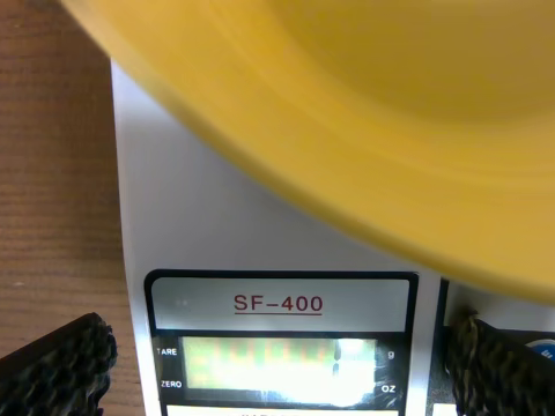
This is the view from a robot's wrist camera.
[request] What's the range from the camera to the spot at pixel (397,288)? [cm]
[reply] The depth at the spot at pixel (397,288) is 9.0 centimetres.
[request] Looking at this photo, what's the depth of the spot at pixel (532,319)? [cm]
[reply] Measured from the camera, the spot at pixel (532,319) is 8.9 centimetres away.
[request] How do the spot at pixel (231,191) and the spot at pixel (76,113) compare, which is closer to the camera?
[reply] Of the spot at pixel (231,191) and the spot at pixel (76,113), the lower depth value goes to the spot at pixel (231,191).
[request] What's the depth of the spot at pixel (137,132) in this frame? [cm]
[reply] From the viewpoint of this photo, the spot at pixel (137,132) is 9.0 centimetres away.
